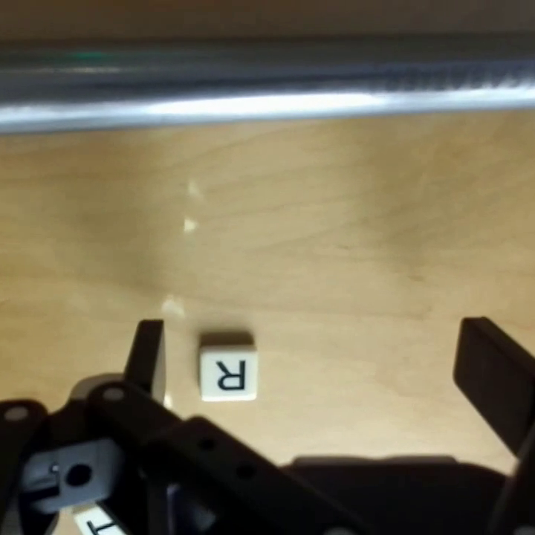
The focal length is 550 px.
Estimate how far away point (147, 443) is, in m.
0.09
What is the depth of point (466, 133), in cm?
15.7
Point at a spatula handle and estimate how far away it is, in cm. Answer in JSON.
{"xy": [244, 83], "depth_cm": 12.8}
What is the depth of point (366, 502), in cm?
8.6
